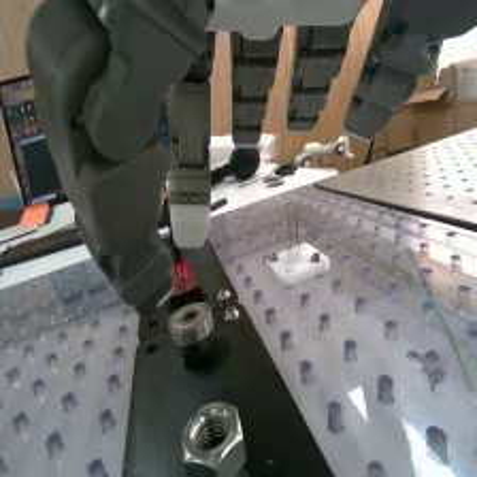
1. checking depth order, the black strip or the ball bearing nearer the camera? Return JSON.
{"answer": "black strip"}
2. I'd like to know the width of the ball bearing. (in cm) Return JSON.
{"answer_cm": 2.3}
3. So how far away from us is the black plate in this picture? (in cm) Return JSON.
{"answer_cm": 12.2}
